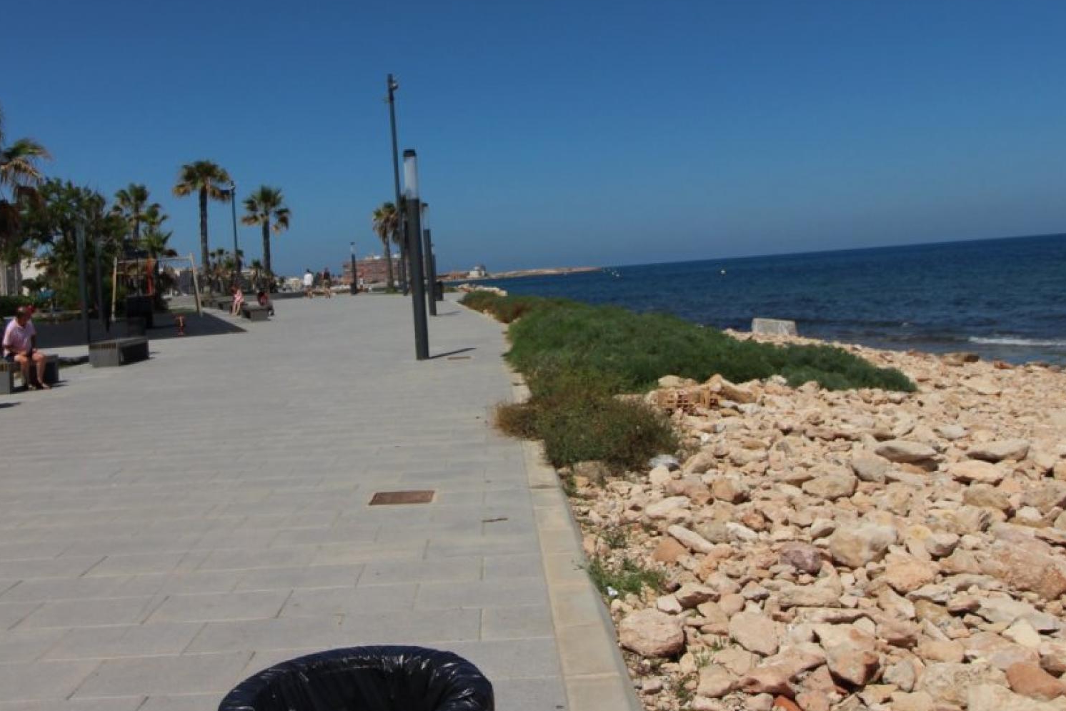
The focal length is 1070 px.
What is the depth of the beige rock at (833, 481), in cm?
713.7
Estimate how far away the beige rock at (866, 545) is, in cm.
573.0
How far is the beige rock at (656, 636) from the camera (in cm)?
468.0
